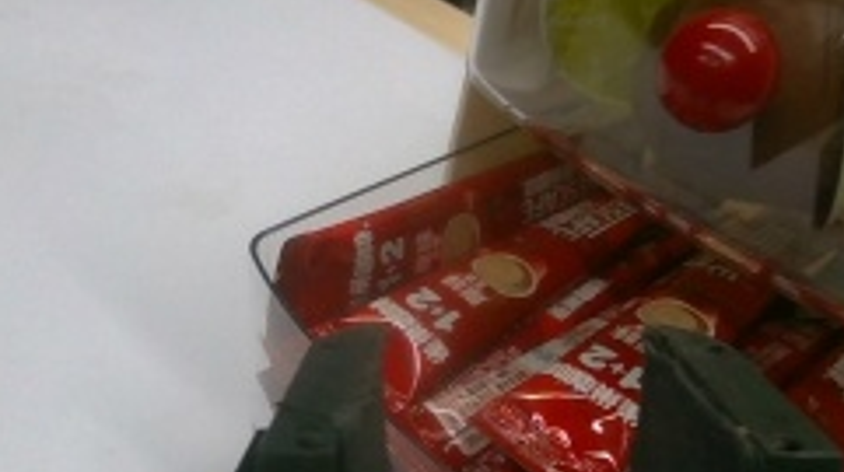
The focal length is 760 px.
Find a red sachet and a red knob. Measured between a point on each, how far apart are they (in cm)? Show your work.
Red sachet: at (355, 256), depth ≈ 16.7 cm
Red knob: at (719, 54), depth ≈ 10.9 cm
Gap in the image plane ≈ 6.4 cm
Depth gap = 16.7 - 10.9 = 5.8 cm
Total distance = sqrt(gap in the image plane^2 + depth gap^2) = sqrt(6.4^2 + 5.8^2) = 8.6 cm
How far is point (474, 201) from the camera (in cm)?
18.7
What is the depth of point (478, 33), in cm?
16.5
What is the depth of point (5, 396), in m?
0.213
